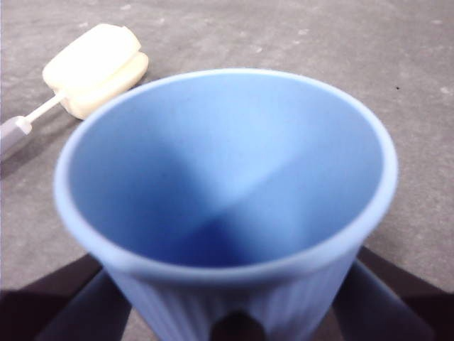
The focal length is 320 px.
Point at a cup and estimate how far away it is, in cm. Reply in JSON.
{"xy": [227, 212], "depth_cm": 13.5}
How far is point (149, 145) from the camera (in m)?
0.106
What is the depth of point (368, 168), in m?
0.080
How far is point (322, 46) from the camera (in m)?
0.321
